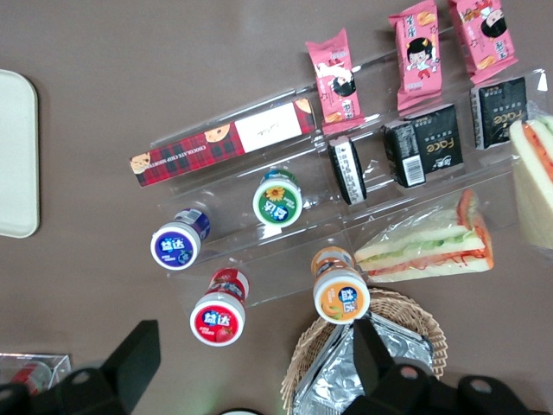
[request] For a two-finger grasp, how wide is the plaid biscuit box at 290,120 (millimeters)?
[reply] Approx. 39 millimeters
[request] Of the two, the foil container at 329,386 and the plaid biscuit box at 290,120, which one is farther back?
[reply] The foil container
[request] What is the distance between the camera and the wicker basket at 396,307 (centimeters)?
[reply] Approx. 53.2 centimeters
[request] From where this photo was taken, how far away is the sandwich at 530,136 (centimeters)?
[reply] Approx. 33.5 centimeters
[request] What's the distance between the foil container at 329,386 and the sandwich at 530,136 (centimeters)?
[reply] Approx. 46.2 centimeters
